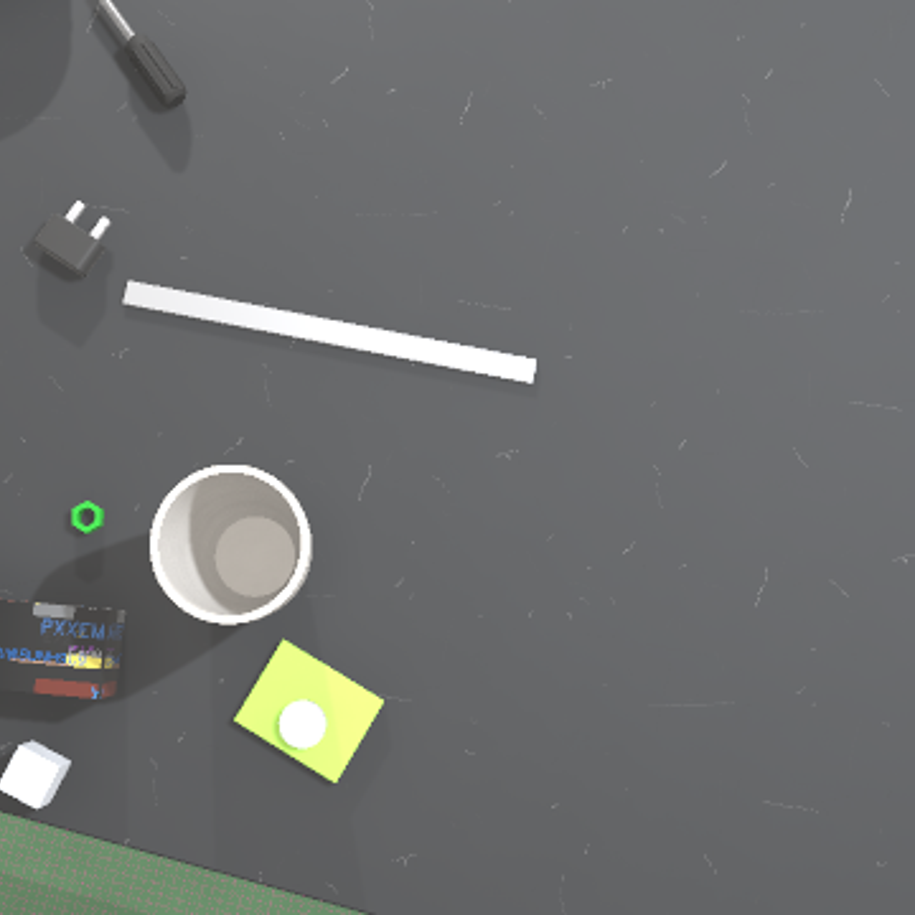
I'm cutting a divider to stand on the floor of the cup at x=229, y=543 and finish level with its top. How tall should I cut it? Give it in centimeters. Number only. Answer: 13.9
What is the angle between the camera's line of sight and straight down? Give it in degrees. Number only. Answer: 9
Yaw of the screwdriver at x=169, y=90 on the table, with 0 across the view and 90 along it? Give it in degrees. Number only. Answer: 54
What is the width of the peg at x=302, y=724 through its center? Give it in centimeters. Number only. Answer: 3.2
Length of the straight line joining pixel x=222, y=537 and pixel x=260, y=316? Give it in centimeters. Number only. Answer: 15.9
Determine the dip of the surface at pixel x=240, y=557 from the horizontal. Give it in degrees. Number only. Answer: 0
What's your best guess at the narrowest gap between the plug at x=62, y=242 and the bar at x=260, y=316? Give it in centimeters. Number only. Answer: 2.6
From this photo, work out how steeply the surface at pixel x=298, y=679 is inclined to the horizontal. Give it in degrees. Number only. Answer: 0
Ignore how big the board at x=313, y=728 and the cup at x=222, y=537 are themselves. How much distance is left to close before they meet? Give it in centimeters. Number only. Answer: 2.6
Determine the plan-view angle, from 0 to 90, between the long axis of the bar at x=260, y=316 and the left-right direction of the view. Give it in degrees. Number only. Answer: 11
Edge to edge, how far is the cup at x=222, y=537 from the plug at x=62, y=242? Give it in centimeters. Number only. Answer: 19.7
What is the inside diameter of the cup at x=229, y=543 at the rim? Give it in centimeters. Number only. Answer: 8.3
